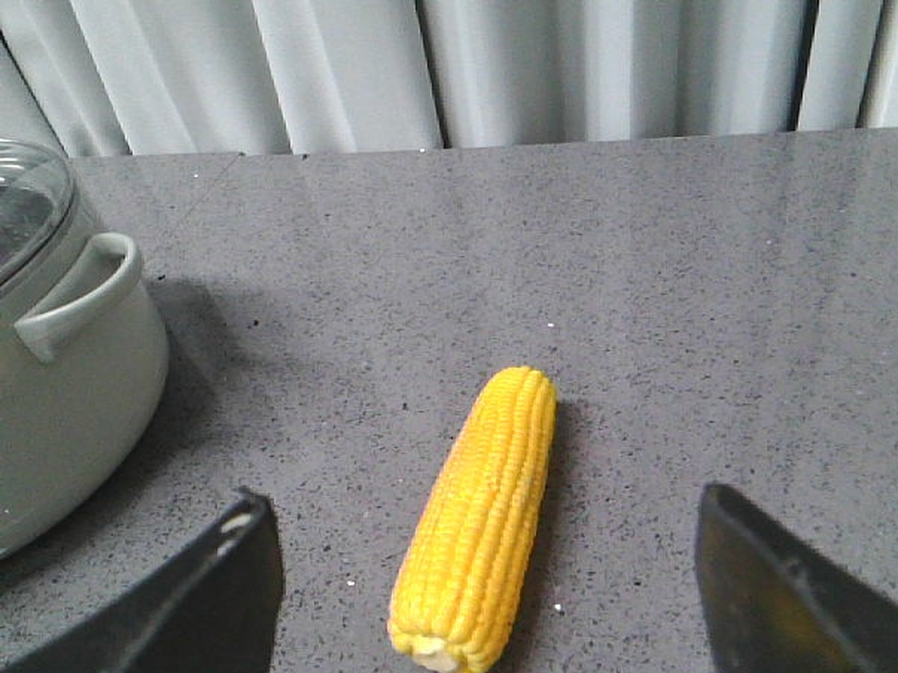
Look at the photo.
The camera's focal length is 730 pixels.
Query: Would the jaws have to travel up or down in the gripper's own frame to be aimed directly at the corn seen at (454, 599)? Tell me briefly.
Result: It's down in the gripper's frame.
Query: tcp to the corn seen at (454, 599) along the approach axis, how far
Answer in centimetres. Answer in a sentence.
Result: In the gripper's forward direction, the gap from the tips to the corn seen at (454, 599) measures 12.9 centimetres.
